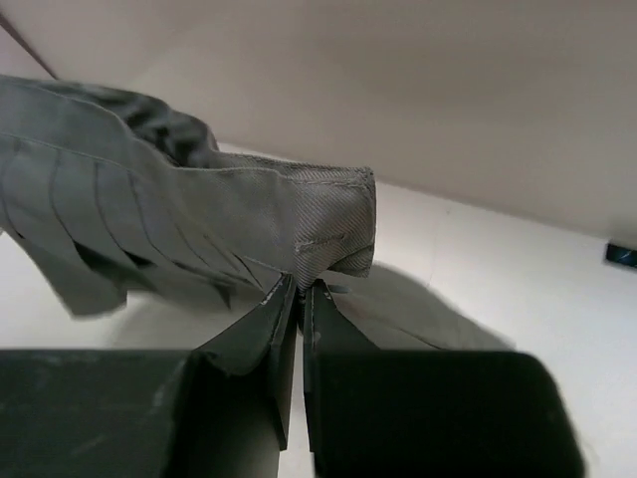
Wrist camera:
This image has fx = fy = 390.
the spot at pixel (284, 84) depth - 51.9cm
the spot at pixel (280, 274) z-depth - 14.7cm
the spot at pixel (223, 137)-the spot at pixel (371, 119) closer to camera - the spot at pixel (371, 119)
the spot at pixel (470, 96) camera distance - 42.4cm
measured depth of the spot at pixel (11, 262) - 71.0cm
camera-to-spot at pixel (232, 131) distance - 66.5cm
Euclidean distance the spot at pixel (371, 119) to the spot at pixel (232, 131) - 26.7cm
